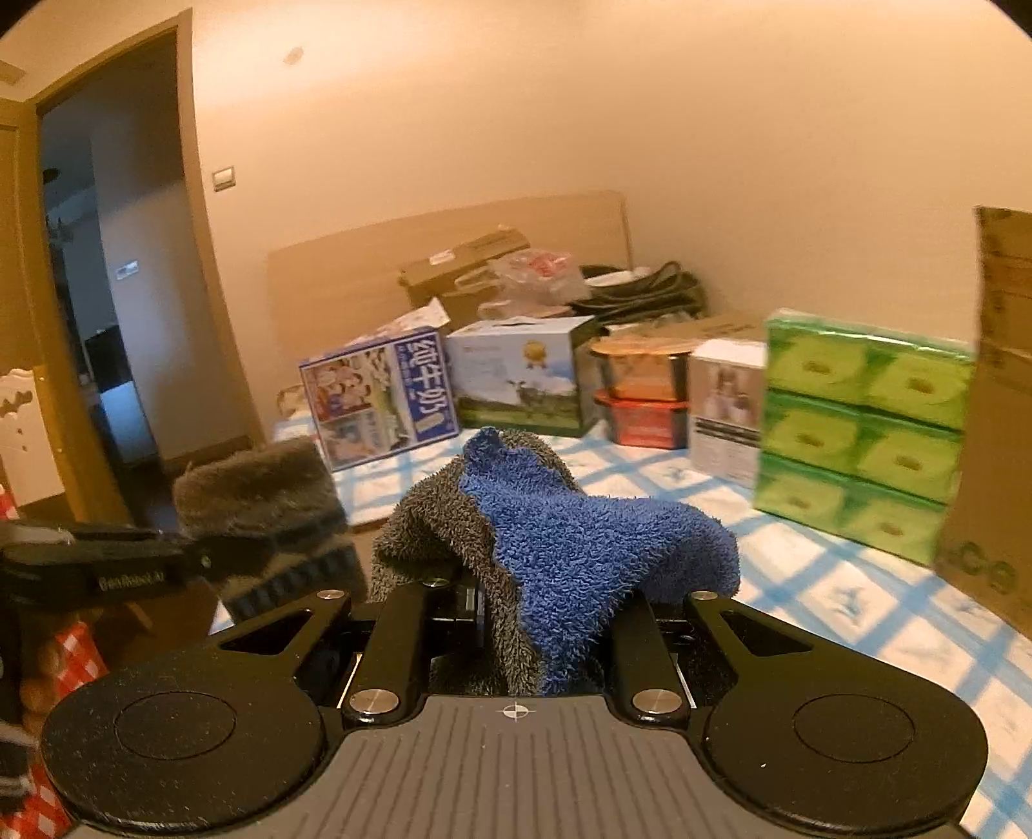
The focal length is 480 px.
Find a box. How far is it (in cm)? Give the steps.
Pixel: (378, 394)
Endpoints: (313, 416), (448, 377)
Apparent span = √((448 - 313)² + (416 - 377)²) = 141 px
True span ≈ 27.7 cm
Depth = focal length × true span / apparent span = 480 × 27.7 / 141 = 94.3 cm
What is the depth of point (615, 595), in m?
0.08
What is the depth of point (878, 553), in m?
0.44
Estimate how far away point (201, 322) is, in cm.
234.0
